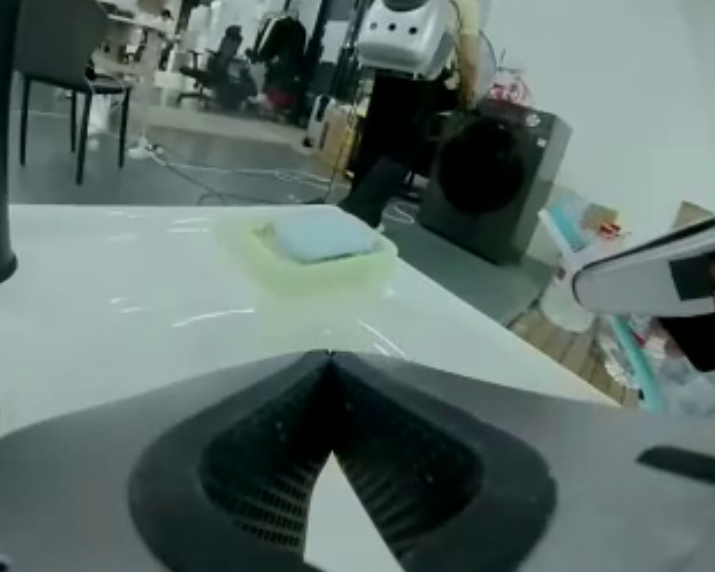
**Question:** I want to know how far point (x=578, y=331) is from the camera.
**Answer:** About 179.9cm

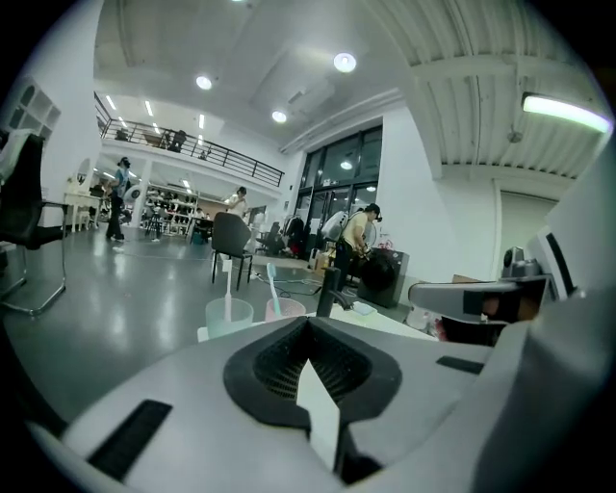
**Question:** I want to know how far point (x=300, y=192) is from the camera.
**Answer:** About 567.5cm

